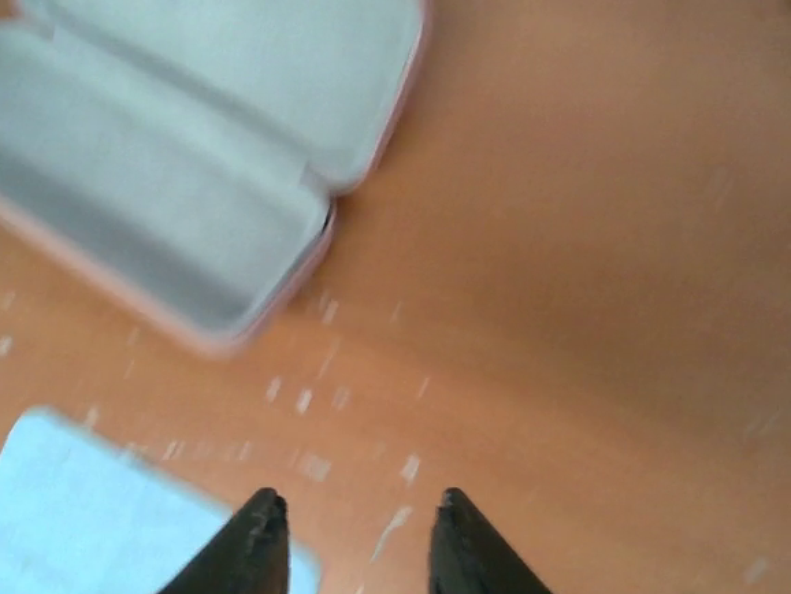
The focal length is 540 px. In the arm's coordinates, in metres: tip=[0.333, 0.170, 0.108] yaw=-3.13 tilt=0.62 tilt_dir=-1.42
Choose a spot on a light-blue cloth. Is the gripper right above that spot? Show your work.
Light-blue cloth: at (74, 533)
Where the gripper would land: (388, 450)
Offset right in the picture: about -0.120 m
Offset up in the picture: about -0.033 m
Picture right, in the arm's axes = (cos(yaw), sin(yaw)) = (cos(-3.13), sin(-3.13)) = (-1.000, -0.012)
Picture up, in the arm's axes = (-sin(yaw), cos(yaw)) = (0.012, -1.000)
Move = offset right * picture right + offset up * picture up = -0.120 * (-1.000, -0.012) + (-0.033) * (0.012, -1.000) = (0.120, 0.034) m
Target = tip + move = (0.333, 0.170) + (0.120, 0.034) = (0.453, 0.204) m
Distance to move = sqrt(0.120^2 + 0.034^2) = 0.125 m
Lined up (within 0.02 m)? 0.125 >= 0.02, so no
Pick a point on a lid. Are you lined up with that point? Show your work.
Lid: at (315, 69)
Where the gripper would land: (388, 450)
Offset right in the picture: about -0.023 m
Offset up in the picture: about 0.136 m
Picture right, in the arm's axes = (cos(yaw), sin(yaw)) = (cos(-3.13), sin(-3.13)) = (-1.000, -0.012)
Picture up, in the arm's axes = (-sin(yaw), cos(yaw)) = (0.012, -1.000)
Move = offset right * picture right + offset up * picture up = -0.023 * (-1.000, -0.012) + 0.136 * (0.012, -1.000) = (0.025, -0.136) m
Target = tip + move = (0.333, 0.170) + (0.025, -0.136) = (0.358, 0.034) m
Distance to move = sqrt(0.025^2 + (-0.136)^2) = 0.138 m
Lined up (within 0.02 m)? 0.138 >= 0.02, so no
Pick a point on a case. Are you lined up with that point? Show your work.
Case: at (171, 144)
Where the gripper would land: (388, 450)
Offset right in the picture: about -0.080 m
Offset up in the picture: about 0.113 m
Picture right, in the arm's axes = (cos(yaw), sin(yaw)) = (cos(-3.13), sin(-3.13)) = (-1.000, -0.012)
Picture up, in the arm's axes = (-sin(yaw), cos(yaw)) = (0.012, -1.000)
Move = offset right * picture right + offset up * picture up = -0.080 * (-1.000, -0.012) + 0.113 * (0.012, -1.000) = (0.081, -0.112) m
Target = tip + move = (0.333, 0.170) + (0.081, -0.112) = (0.414, 0.058) m
Distance to move = sqrt(0.081^2 + (-0.112)^2) = 0.138 m
Lined up (within 0.02 m)? 0.138 >= 0.02, so no
